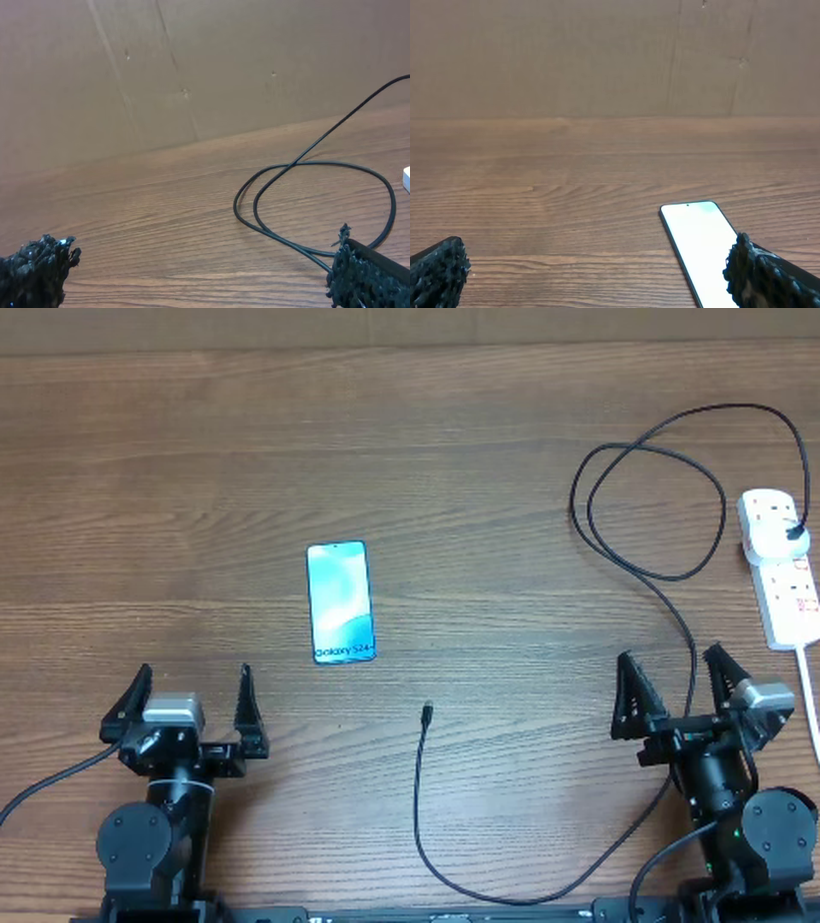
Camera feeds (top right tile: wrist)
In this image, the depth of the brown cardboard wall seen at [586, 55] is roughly 21.8 in.
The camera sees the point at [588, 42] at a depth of 21.3 in.
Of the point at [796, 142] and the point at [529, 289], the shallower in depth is the point at [529, 289].
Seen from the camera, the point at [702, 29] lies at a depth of 21.6 in.
